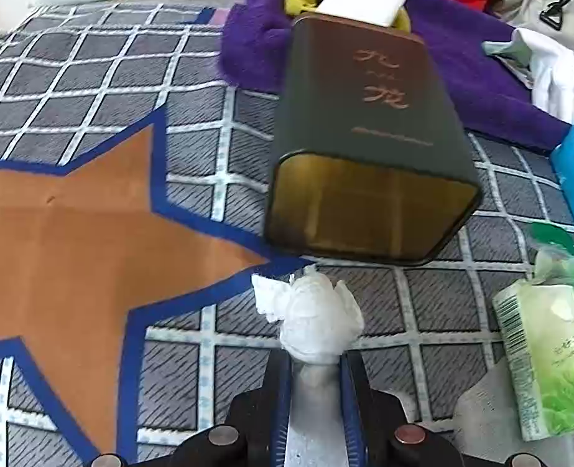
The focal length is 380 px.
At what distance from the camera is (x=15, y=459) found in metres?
0.10

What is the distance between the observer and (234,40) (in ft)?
0.66

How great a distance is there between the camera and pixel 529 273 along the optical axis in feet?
0.61

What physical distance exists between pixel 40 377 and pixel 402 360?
14.7cm

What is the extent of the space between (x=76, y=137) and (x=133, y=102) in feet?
0.14

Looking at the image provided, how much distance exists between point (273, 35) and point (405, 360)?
0.601 ft

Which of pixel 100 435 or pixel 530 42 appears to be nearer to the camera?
pixel 100 435

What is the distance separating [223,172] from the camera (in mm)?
185

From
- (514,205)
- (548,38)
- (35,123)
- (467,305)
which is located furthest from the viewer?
(548,38)

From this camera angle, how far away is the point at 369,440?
7.2 centimetres

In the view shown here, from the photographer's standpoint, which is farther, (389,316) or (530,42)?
(530,42)

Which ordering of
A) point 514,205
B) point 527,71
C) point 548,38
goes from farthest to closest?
point 527,71 → point 548,38 → point 514,205

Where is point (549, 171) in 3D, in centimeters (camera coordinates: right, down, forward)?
(20.4, -5.3, 24.7)

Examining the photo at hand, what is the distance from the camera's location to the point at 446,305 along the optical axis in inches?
6.51

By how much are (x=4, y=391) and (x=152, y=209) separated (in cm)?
10.5

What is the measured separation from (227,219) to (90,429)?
106 millimetres

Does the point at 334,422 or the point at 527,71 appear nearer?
the point at 334,422

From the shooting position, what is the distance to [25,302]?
133 millimetres

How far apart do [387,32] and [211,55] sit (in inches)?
4.79

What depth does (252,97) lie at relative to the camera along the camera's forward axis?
0.724ft

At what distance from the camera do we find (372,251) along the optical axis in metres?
0.17

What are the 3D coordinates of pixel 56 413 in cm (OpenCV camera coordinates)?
(-8.8, 6.4, 11.3)

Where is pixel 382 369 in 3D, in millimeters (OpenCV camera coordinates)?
(38, 54, 143)
